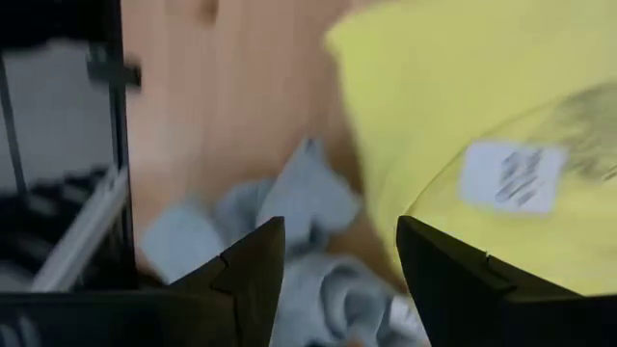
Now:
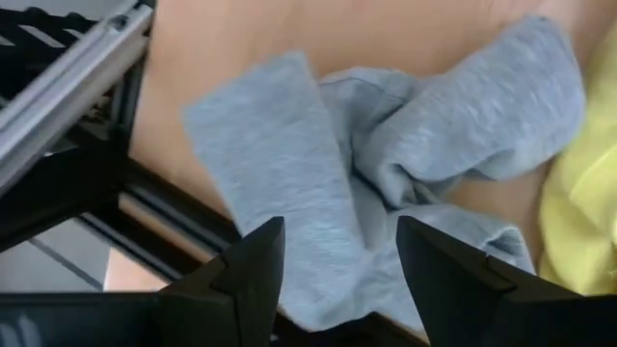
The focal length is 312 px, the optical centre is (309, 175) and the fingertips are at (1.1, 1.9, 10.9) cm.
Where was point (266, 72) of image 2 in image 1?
[181, 209]
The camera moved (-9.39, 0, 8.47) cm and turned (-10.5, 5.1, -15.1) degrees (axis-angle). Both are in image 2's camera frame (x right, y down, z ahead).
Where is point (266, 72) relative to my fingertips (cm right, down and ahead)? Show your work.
Match in image 1: (181, 209)
Lens distortion: small
Corrected for the turn = (181, 209) rotated by (10.5, -5.1, 15.1) degrees = (149, 112)
Shift in x = 149 - 266 = -117 px
Pixels from centre = 149 - 309 = -160 px
Depth = (focal length * move right - pixels from centre * move ahead) / shift = (312 * (-9.39) - (-160) * 8.47) / (-117) = (-2929.68 - (-1355.2)) / (-117) = -1574.48 / (-117) = 13.5 cm
Right of the camera = (x - centre x) * depth / focal length = (266 - 309) * 13.5 / 312 = -1.9 cm
Down from the camera = (y - centre y) * depth / focal length = (72 - 175) * 13.5 / 312 = -4.5 cm
From the fingertips = (right, down, depth) - fingertips = (-1.9, -4.5, 13.5) - (1.1, 1.9, 10.9) = (-3.0, -6.4, 2.6) cm
Would closing now pinch that exact spot? no
